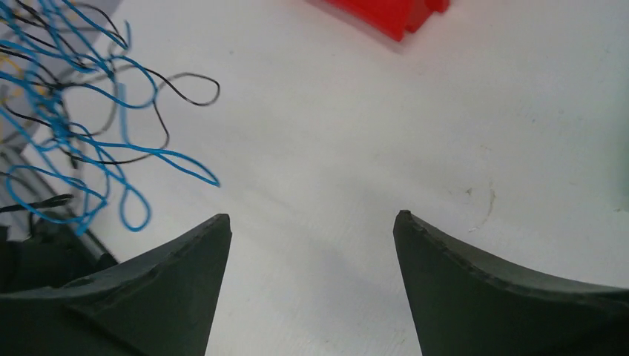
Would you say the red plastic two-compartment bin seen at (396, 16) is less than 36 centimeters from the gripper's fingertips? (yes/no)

Yes

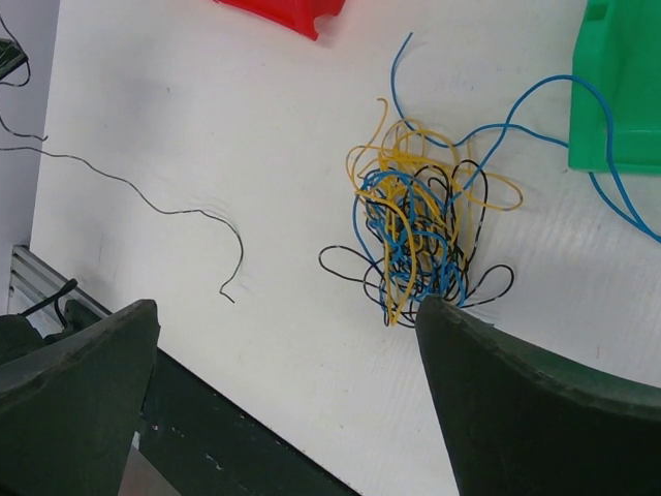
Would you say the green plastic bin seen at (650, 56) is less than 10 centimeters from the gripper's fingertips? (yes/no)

No

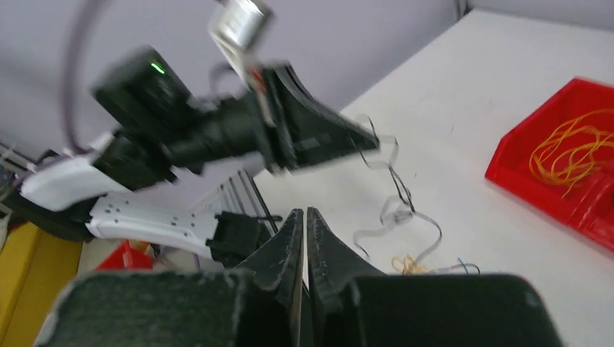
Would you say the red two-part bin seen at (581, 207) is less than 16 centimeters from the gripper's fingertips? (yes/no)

No

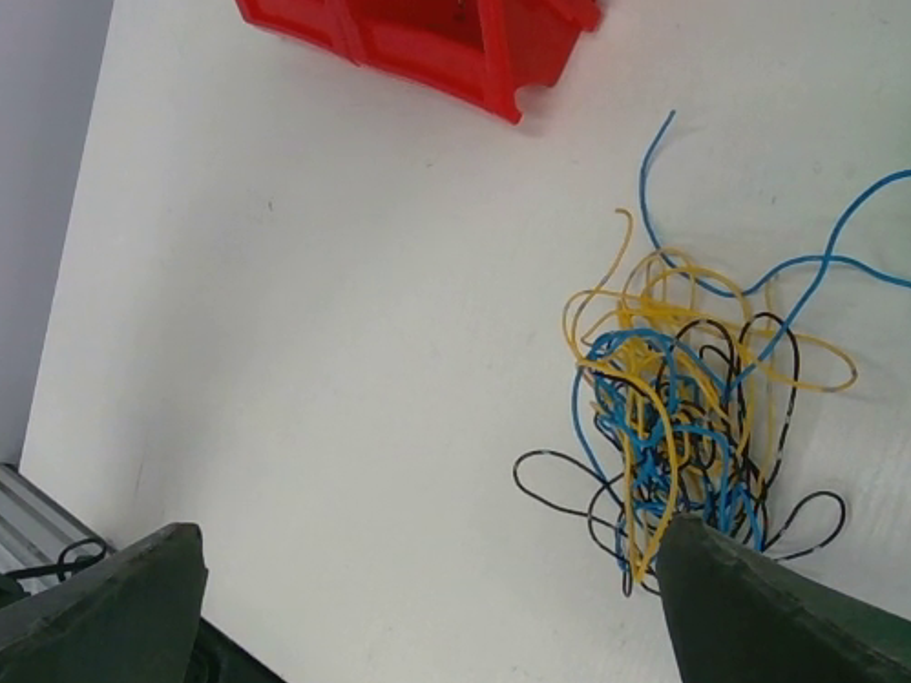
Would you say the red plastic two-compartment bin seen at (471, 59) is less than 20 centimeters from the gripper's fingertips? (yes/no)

No

